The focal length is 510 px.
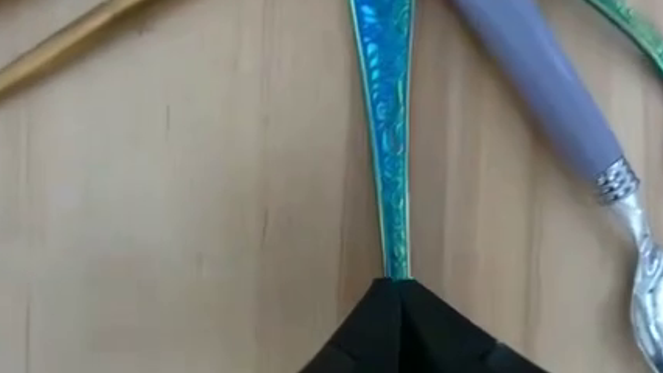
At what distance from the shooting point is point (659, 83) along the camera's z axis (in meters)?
0.130

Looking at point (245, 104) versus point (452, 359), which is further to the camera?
point (245, 104)

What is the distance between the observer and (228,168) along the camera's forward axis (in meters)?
0.124

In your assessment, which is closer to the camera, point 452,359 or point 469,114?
point 452,359

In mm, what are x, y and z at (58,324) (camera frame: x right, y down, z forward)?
(-63, 32, 118)

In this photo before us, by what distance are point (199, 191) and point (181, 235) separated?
0.037 ft

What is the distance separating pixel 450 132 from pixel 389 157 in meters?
0.018

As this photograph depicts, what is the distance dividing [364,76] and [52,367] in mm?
99

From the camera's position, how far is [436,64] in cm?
12.2

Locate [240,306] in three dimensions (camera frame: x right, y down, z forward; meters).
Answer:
(-0.022, 0.029, 0.123)

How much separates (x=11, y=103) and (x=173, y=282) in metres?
0.055

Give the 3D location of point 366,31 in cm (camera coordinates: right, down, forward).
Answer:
(0.8, -3.6, 11.8)

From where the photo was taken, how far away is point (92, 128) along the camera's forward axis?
12.1 centimetres

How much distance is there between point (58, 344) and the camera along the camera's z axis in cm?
11.8

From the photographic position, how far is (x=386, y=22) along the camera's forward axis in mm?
118

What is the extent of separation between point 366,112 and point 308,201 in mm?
25

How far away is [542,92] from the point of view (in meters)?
0.115

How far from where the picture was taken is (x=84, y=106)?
0.398 ft

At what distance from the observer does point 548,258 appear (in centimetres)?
12.4

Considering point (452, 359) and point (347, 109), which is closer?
point (452, 359)
